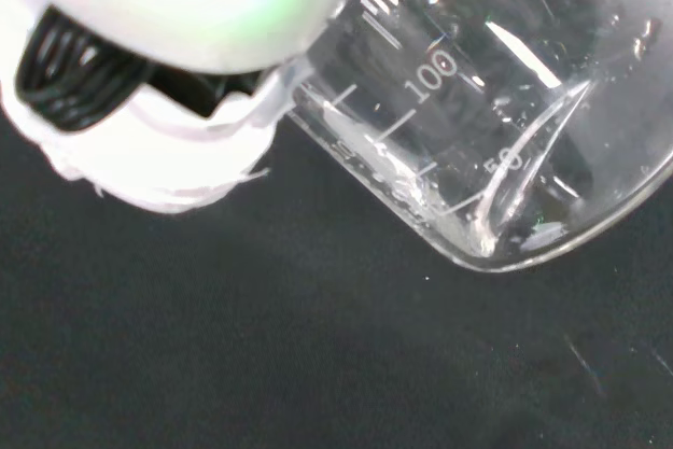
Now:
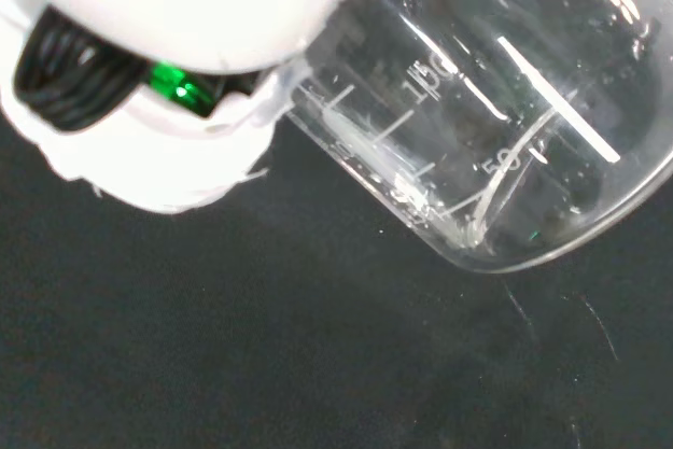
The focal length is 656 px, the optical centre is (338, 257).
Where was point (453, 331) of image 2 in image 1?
[509, 384]
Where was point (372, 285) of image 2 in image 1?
[418, 333]
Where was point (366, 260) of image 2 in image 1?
[411, 306]
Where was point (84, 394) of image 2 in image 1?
[117, 442]
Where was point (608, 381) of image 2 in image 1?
out of view
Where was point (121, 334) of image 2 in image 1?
[157, 380]
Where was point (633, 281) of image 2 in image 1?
out of view
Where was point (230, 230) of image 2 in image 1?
[271, 276]
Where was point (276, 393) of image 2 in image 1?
[315, 447]
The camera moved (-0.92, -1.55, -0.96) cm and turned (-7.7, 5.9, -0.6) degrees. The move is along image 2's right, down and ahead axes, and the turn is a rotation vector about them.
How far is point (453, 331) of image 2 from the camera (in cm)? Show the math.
In image 1: (509, 384)
Lens distortion: small
With the camera's turn undone = (509, 384) rotated by (7.7, -5.9, 0.6) degrees = (435, 294)
Shift in y = 294 − 331 = -37 px
Pixels from centre = 294 − 257 = 37 px
Depth = (focal length × move down − pixels from centre × move ahead) / shift = (656 × (-1.55) − 37 × (-0.96)) / (-37) = (-1016.8 − (-35.52)) / (-37) = -981.28 / (-37) = 26.5 cm
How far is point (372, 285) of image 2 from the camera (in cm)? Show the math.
In image 1: (418, 333)
Lens distortion: small
With the camera's turn undone = (418, 333) rotated by (7.7, -5.9, 0.6) degrees = (349, 245)
Shift in y = 245 − 285 = -40 px
Pixels from centre = 245 − 257 = -12 px
Depth = (focal length × move down − pixels from centre × move ahead) / shift = (656 × (-1.55) − (-12) × (-0.96)) / (-40) = (-1016.8 − 11.52) / (-40) = -1028.32 / (-40) = 25.7 cm
